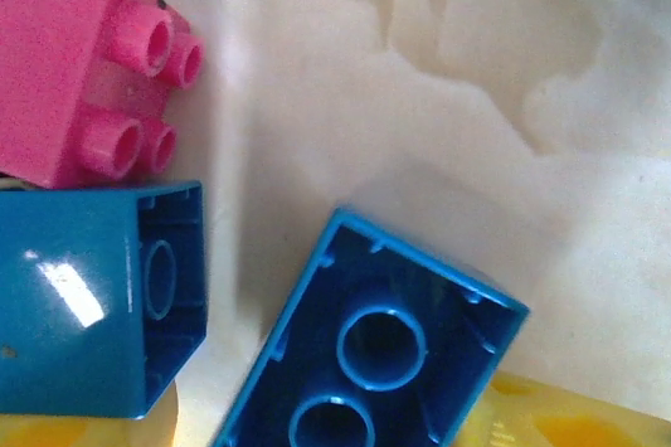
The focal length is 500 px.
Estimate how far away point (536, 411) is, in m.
0.07
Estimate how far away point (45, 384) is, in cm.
6.7
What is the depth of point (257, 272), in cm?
9.7
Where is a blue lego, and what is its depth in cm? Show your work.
Location: (389, 340)
Endpoints: (268, 339), (452, 437)
Size in pixels = √((452 - 268)² + (437 - 339)²) = 208 px
Real size ≈ 3.1 cm
Distance = focal length · real size / size in pixels = 500 · 3.1 / 208 = 7.5 cm
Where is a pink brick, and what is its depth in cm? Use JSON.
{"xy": [68, 54], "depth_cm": 6.4}
